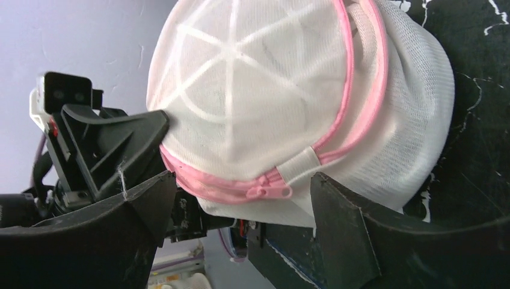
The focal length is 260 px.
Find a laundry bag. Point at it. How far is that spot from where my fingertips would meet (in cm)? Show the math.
Where the fingertips would meet: at (241, 178), depth ≈ 14.9 cm
Laundry bag: at (302, 85), depth ≈ 14.9 cm
Forward = object depth − fingertip depth = 14.9 − 14.9 = 0.0 cm
Right of the fingertips ≈ 3.5 cm
Down from the fingertips ≈ -5.3 cm
Distance = √(forward² + right² + down²) = √(0.0² + 3.5² + (-5.3)²) = 6.4 cm
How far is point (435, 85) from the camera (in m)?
0.139
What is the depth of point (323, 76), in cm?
14.7
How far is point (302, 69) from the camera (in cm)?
15.0
